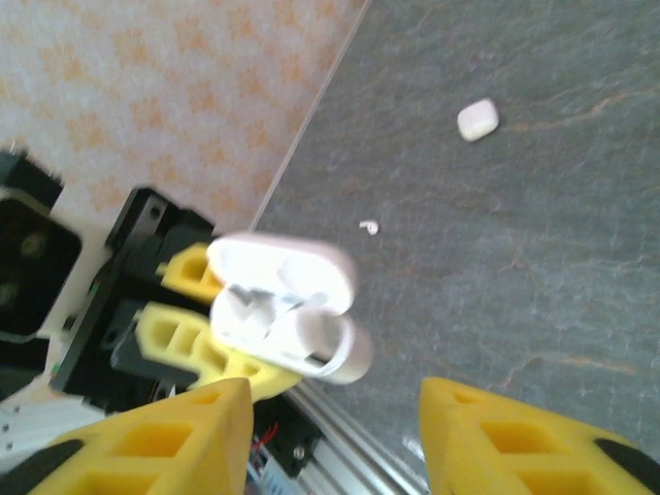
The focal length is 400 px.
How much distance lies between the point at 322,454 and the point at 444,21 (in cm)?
62.1

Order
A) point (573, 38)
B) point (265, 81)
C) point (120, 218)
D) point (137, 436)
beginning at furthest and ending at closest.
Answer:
point (265, 81) → point (573, 38) → point (120, 218) → point (137, 436)

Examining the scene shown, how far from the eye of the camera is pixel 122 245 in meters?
0.186

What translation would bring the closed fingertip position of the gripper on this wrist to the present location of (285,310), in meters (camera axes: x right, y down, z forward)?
(-0.017, -0.013, 0.043)

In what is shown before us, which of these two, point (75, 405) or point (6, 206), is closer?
point (6, 206)

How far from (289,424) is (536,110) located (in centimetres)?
48.1

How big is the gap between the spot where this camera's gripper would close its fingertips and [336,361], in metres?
0.029

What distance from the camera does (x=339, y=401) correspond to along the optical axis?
493 mm

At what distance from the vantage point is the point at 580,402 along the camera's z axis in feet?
1.117

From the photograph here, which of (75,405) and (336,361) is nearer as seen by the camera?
(336,361)

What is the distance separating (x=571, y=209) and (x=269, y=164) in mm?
563

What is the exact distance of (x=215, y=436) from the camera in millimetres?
66

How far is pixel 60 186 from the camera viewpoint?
0.152 m

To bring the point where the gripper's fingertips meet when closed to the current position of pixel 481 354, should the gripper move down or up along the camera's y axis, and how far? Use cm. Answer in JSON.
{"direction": "down", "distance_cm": 7.6}

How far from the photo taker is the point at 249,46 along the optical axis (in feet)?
2.313

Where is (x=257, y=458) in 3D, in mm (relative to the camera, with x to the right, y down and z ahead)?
(-106, 294, 550)

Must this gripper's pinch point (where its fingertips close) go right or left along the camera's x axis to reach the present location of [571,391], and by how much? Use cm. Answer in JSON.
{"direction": "right", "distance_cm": 20.6}

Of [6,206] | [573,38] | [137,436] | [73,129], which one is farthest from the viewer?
[73,129]

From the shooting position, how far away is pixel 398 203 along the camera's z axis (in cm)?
53.6

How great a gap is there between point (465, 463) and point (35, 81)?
26.83 inches

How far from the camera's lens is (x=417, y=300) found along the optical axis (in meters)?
0.472

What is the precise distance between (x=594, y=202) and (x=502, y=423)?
390 millimetres

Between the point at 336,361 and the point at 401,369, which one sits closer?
the point at 336,361

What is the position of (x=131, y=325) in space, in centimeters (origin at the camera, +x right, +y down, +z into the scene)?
(-7.9, 3.2, 15.6)

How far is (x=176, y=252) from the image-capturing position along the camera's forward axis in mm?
167

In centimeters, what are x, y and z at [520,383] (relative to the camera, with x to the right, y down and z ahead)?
(17.4, 13.0, 37.4)

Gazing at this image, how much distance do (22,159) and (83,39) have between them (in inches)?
21.51
